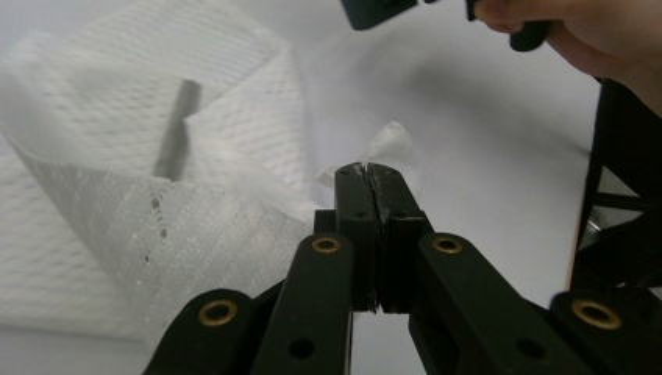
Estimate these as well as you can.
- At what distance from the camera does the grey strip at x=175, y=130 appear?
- roughly 18.8 cm
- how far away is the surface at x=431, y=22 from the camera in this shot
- roughly 32.4 cm
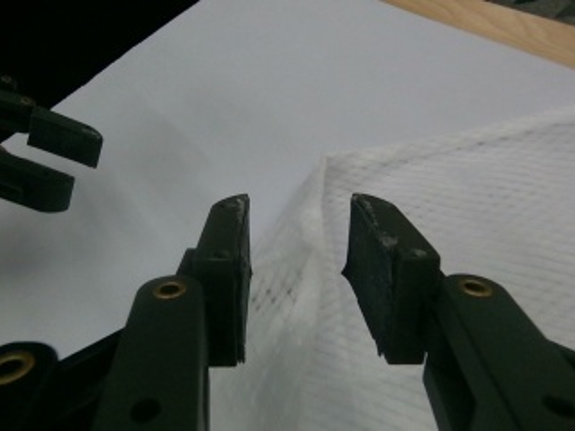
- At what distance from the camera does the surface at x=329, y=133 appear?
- roughly 28.2 cm
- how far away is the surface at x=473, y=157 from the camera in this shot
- roughly 24.2 cm
